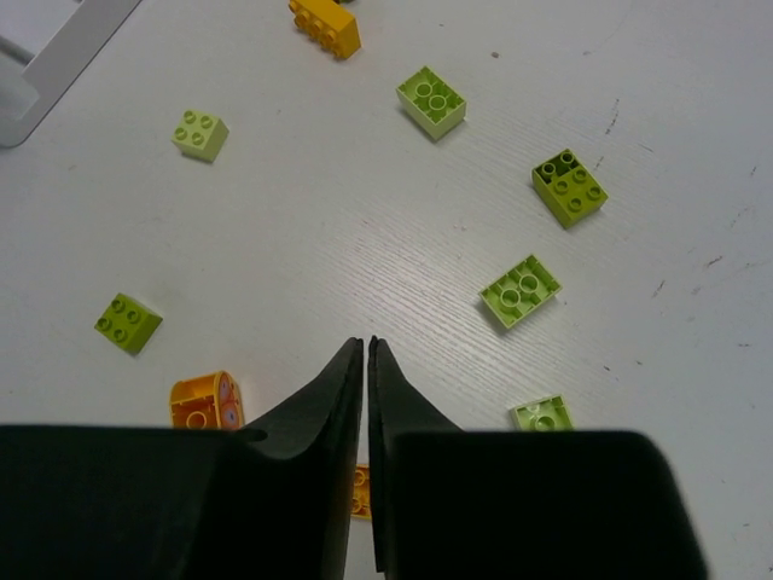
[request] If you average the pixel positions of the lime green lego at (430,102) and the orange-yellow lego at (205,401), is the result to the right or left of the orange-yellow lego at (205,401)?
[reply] right
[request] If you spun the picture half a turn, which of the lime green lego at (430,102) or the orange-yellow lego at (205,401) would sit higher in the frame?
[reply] the orange-yellow lego
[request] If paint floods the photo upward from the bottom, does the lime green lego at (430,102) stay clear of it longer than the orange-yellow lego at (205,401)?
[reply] yes
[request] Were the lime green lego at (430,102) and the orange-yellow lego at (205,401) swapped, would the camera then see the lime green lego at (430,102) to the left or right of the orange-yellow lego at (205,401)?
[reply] left
